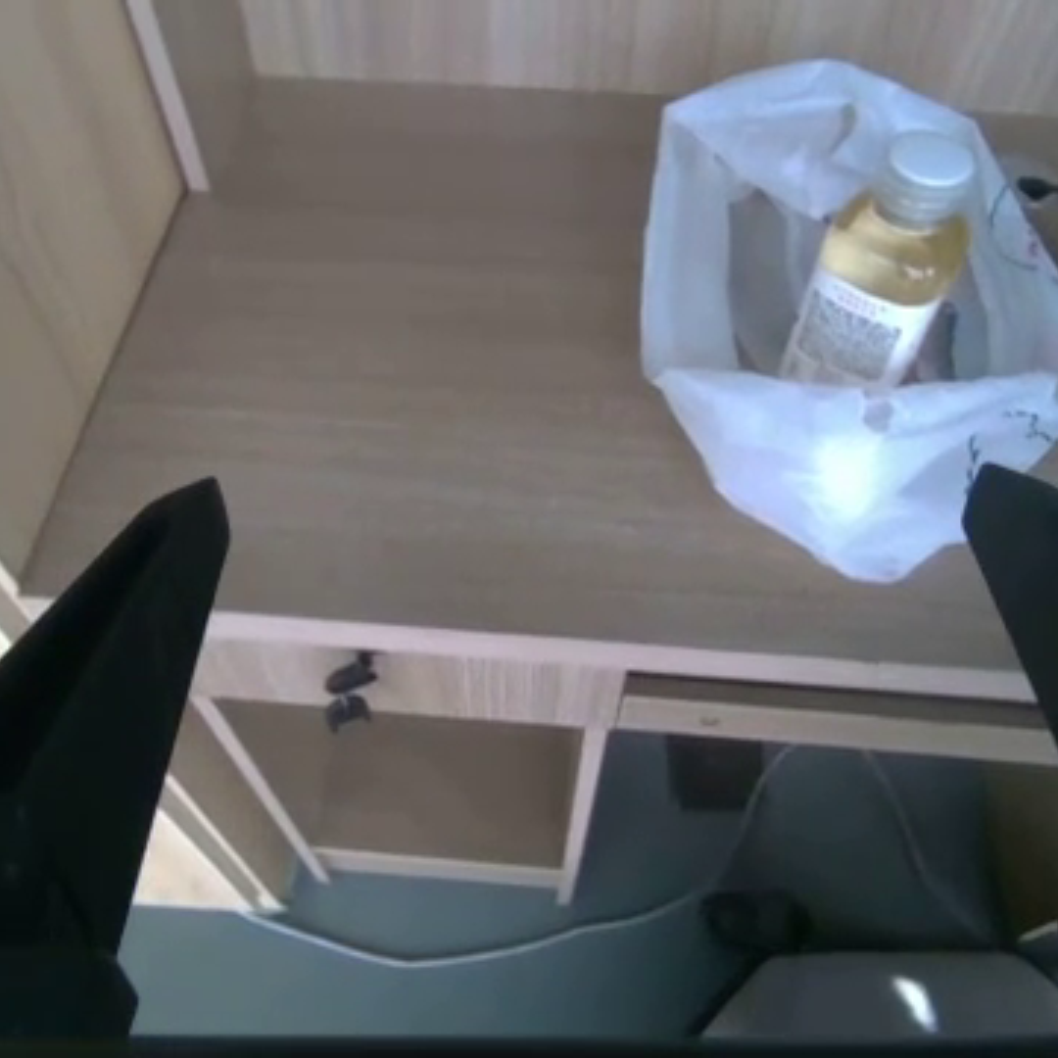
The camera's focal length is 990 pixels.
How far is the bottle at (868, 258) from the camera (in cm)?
45.3
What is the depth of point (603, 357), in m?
0.602
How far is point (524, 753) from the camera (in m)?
1.095
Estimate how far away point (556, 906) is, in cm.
111.3
